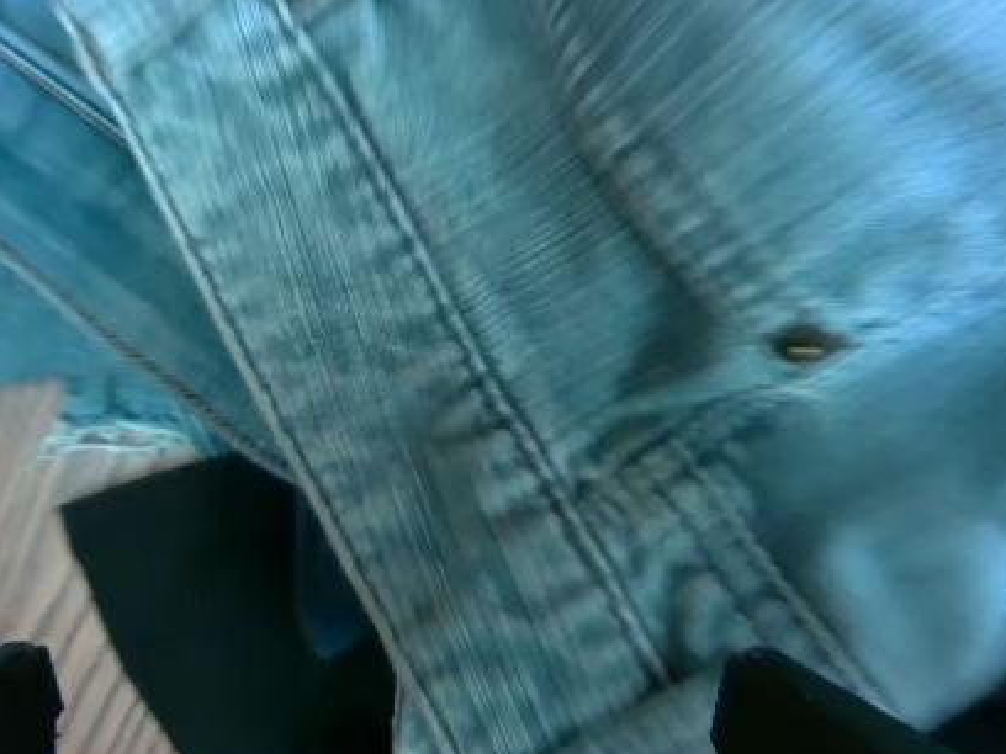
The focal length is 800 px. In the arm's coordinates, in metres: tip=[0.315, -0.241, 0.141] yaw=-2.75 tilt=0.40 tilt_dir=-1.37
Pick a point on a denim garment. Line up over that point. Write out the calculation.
Denim garment: pixel (777, 439)
Going straight down, the gripper lands at: (363, 586)
Gap right in the image: about 0.072 m
Gap up in the image: about 0.027 m
Image right, in the arm's axes = (cos(yaw), sin(yaw)) = (cos(-2.75), sin(-2.75)) = (-0.924, -0.382)
Image up, in the arm's axes = (-sin(yaw), cos(yaw)) = (0.382, -0.924)
Move = gap right * image right + gap up * image up = 0.072 * (-0.924, -0.382) + 0.027 * (0.382, -0.924) = (-0.056, -0.052) m
New position = tip + move = (0.315, -0.241) + (-0.056, -0.052) = (0.259, -0.293) m
Distance to move = sqrt((-0.056)^2 + (-0.052)^2) = 0.076 m
Already lined up (within 0.02 m)? 0.076 >= 0.02, so no
